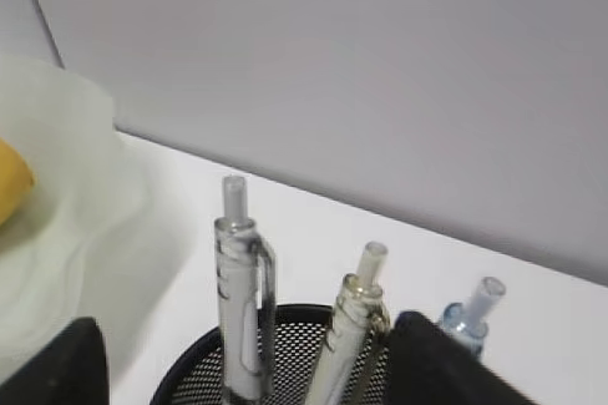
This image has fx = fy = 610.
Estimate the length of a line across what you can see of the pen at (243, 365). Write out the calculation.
Actual size ≈ 1.3 cm
Opposite edges: (224, 366), (272, 364)
Size in pixels = √((272 − 224)² + (366 − 364)²) = 48 px
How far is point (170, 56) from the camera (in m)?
0.29
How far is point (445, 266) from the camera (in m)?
0.29
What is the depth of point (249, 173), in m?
0.33
